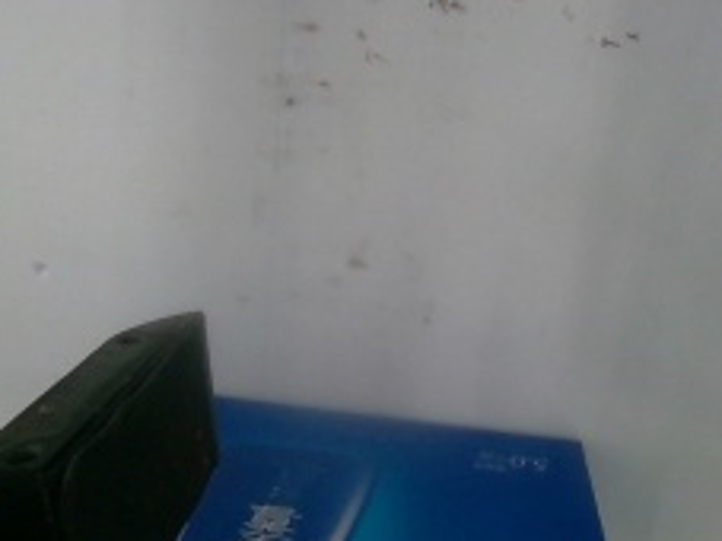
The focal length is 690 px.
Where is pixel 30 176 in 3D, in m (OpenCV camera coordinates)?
(-0.153, -0.043, 0.340)

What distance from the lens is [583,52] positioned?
0.931 ft

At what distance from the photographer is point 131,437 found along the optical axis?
73 millimetres

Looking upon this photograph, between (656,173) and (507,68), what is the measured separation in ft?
0.258

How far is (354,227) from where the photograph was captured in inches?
12.52

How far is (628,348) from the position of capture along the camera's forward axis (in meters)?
0.309

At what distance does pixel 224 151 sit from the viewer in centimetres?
32.1

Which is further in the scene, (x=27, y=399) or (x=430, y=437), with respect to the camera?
(x=27, y=399)

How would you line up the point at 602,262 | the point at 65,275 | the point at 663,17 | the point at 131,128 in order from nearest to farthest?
1. the point at 663,17
2. the point at 602,262
3. the point at 131,128
4. the point at 65,275

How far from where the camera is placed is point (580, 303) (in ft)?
1.010

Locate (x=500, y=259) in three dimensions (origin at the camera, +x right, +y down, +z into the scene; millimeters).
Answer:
(64, -5, 309)

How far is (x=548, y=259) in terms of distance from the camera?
306 mm

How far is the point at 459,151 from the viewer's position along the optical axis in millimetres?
302

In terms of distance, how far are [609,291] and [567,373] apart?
44mm

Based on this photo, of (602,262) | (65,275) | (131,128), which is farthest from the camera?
(65,275)

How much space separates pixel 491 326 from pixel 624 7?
0.147 m

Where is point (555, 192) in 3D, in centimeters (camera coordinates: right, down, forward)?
(8.6, -3.4, 29.9)

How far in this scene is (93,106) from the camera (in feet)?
1.072

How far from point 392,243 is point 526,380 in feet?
0.297

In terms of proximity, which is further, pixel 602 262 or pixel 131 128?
pixel 131 128

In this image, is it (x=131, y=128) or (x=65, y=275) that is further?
(x=65, y=275)

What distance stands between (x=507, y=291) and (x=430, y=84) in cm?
9.7

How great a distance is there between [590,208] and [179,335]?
0.810 feet
